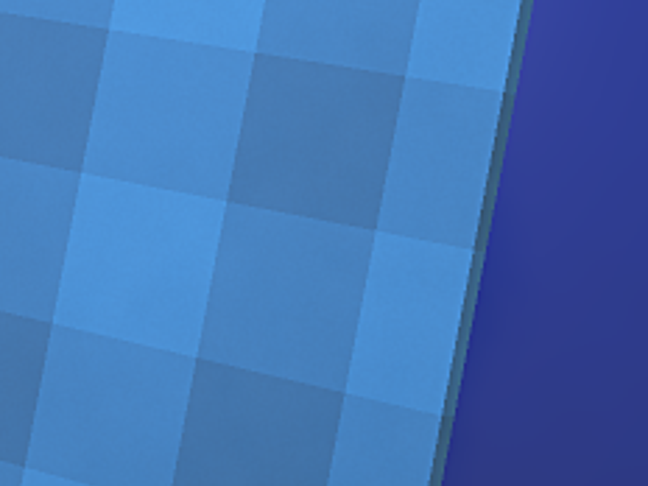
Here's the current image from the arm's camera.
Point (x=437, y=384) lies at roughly 14.5 cm from the camera.
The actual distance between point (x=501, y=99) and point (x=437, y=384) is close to 4.7 cm.
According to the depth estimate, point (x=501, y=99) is 14.2 cm from the camera.
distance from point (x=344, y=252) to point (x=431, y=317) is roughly 1.7 cm
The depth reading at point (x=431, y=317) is 14.5 cm.
